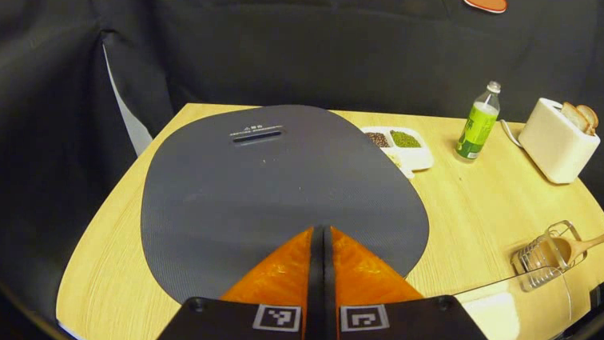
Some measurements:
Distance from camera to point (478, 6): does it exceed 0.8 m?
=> No
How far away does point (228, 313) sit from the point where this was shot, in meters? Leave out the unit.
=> 0.075
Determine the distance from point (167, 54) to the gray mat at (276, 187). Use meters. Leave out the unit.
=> 0.818
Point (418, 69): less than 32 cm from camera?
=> No
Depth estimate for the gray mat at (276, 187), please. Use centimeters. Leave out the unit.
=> 19.8
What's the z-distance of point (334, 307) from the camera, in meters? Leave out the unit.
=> 0.087
